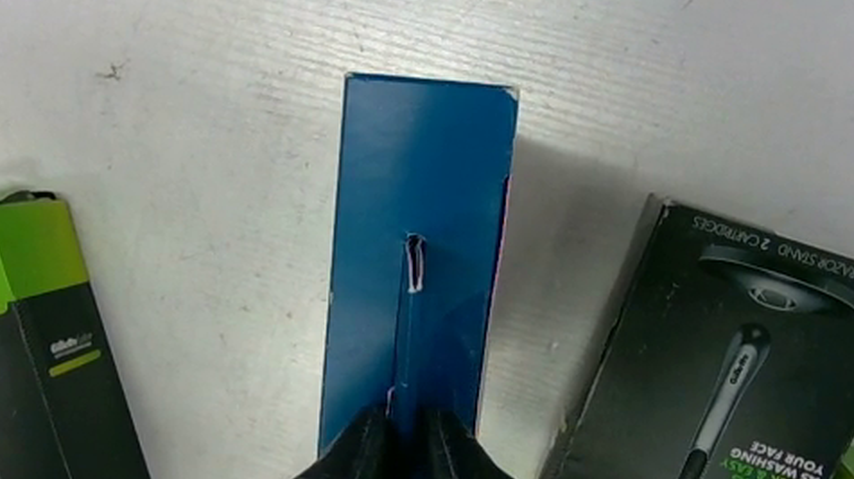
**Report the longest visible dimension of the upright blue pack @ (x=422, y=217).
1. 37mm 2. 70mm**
2

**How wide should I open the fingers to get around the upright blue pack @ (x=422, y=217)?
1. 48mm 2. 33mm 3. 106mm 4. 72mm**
2

